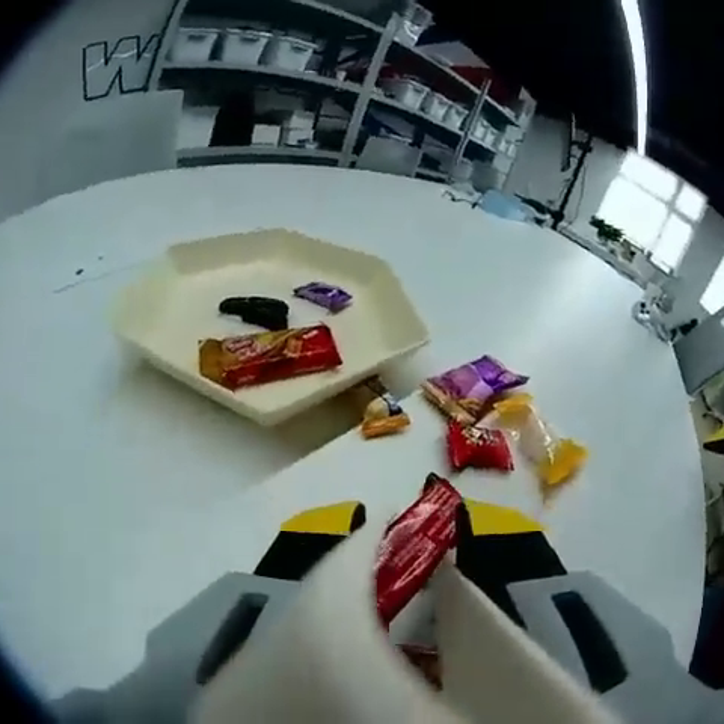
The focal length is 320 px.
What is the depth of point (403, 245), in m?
0.430
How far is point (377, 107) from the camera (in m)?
2.258
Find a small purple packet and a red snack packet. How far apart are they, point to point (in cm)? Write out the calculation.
Small purple packet: pixel (332, 297), depth ≈ 23.5 cm
Red snack packet: pixel (480, 448), depth ≈ 16.7 cm
Difference in the image plane ≈ 13.7 cm
Depth difference = 23.5 − 16.7 = 6.8 cm
Distance = √(difference in the image plane² + depth difference²) = √(13.7² + 6.8²) = 15.3 cm
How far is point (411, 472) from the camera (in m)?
0.159
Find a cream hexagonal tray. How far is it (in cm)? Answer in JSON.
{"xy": [168, 312], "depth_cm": 17.5}
